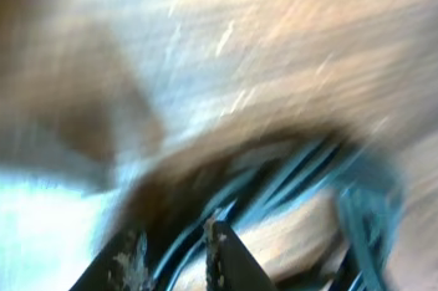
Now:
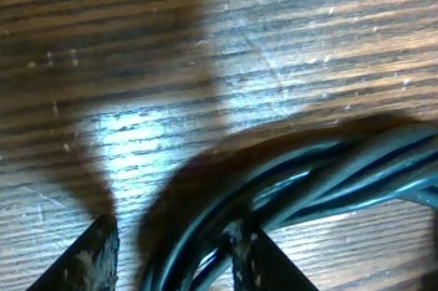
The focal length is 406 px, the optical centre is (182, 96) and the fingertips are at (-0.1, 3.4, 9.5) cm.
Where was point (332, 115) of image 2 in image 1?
[243, 128]
